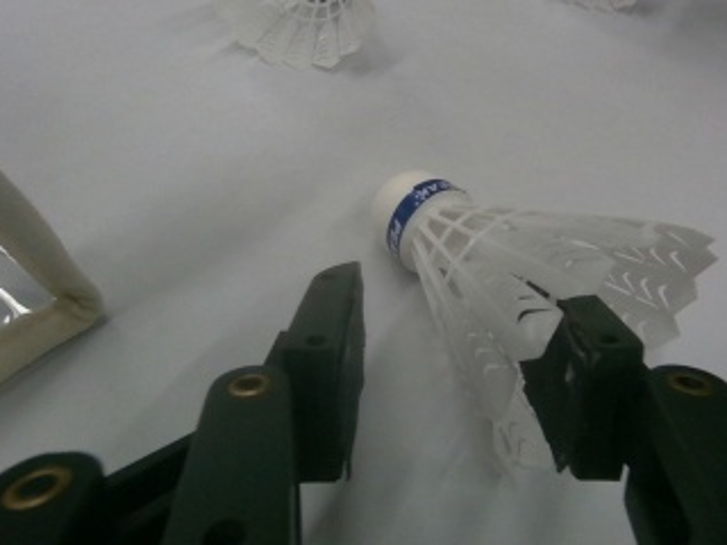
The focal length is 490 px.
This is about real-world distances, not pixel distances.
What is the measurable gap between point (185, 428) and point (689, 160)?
0.209 metres

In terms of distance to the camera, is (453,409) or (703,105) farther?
(703,105)

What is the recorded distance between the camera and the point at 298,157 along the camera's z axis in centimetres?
17.4

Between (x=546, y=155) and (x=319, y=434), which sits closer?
(x=319, y=434)

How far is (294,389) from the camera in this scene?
0.244ft

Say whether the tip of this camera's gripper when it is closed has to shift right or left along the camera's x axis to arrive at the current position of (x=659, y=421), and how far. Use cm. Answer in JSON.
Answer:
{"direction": "right", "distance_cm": 2.2}

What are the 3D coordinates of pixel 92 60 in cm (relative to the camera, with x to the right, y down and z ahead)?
(-10.5, -8.2, 19.6)

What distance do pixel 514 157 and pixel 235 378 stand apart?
148mm

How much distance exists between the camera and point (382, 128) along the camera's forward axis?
0.188m

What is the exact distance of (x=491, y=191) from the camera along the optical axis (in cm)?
17.2

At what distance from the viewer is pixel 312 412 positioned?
0.074 m

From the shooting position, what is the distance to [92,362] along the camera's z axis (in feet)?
0.405

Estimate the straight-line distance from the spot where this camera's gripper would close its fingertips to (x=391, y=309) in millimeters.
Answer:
29

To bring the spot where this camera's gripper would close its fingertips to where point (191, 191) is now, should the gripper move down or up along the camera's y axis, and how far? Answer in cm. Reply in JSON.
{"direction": "up", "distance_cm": 3.3}

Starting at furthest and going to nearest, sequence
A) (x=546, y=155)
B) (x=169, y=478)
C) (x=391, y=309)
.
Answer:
1. (x=546, y=155)
2. (x=391, y=309)
3. (x=169, y=478)

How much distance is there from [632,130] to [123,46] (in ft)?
0.700

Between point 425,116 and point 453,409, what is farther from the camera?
point 425,116

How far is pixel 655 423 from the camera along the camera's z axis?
63 millimetres

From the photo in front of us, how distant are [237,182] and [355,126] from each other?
0.051m

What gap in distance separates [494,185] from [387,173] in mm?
39

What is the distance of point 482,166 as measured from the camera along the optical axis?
180 millimetres

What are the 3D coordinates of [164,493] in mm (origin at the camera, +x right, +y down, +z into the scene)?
(-26, 29, 66)

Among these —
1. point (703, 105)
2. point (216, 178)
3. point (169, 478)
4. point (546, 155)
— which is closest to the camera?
point (169, 478)

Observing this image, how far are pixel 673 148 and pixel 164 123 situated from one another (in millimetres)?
201

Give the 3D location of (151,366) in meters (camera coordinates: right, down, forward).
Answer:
(-0.052, 0.023, 0.124)

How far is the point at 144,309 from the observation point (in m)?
0.133

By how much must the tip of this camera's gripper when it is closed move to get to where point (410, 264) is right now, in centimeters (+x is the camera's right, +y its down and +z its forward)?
(-0.4, -1.0, 2.0)
